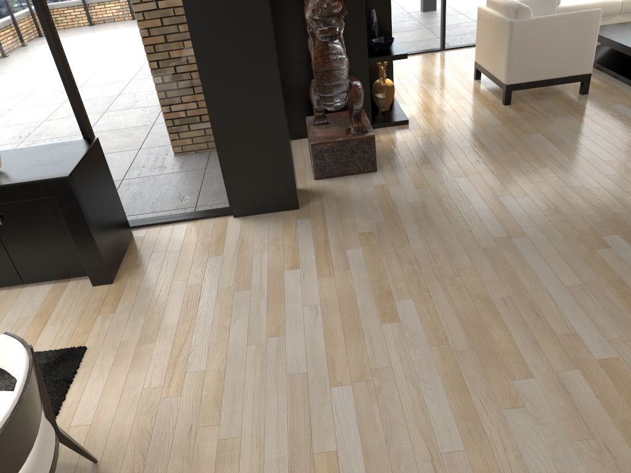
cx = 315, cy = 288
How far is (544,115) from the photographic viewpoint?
4926mm

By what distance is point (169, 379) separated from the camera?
2.67 meters

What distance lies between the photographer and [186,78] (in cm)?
351

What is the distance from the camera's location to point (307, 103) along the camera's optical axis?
4978mm

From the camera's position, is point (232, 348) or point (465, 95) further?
point (465, 95)

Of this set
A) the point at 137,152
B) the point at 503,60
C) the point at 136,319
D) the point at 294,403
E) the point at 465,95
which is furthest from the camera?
the point at 465,95

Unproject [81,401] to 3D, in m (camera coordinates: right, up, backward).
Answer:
(-1.12, -0.54, -2.61)

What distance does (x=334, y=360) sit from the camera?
104 inches

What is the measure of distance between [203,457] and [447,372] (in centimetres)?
114

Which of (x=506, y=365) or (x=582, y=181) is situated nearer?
(x=506, y=365)

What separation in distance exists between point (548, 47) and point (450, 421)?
4.16m

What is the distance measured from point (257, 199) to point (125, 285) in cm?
111

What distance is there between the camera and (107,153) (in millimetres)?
3764

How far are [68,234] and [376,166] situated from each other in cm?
232

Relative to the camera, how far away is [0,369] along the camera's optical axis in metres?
2.86

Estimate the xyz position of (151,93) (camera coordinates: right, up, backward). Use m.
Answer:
(-1.07, 1.28, -3.55)

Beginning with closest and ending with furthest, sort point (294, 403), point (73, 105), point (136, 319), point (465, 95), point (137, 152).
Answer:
point (294, 403) < point (136, 319) < point (73, 105) < point (137, 152) < point (465, 95)

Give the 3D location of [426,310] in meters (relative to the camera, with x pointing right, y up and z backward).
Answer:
(0.58, -0.11, -2.87)

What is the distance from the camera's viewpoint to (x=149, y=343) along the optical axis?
2915 mm

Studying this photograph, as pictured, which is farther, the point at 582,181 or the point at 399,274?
the point at 582,181

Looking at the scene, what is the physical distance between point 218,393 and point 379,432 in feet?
2.57

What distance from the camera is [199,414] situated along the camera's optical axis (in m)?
2.46

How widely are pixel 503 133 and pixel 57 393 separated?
3.98 m
